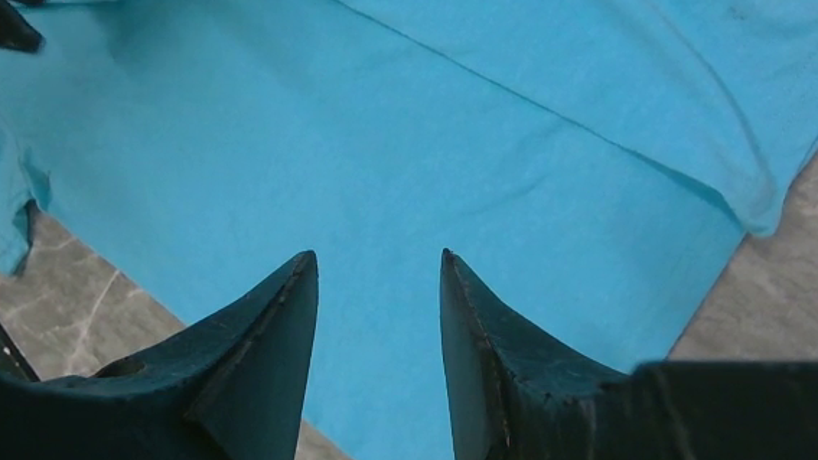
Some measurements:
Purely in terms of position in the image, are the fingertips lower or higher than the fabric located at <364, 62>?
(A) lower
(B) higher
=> (A) lower
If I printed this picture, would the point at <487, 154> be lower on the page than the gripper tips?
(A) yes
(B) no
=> (B) no
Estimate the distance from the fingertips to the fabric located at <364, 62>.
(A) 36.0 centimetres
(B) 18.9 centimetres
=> (B) 18.9 centimetres
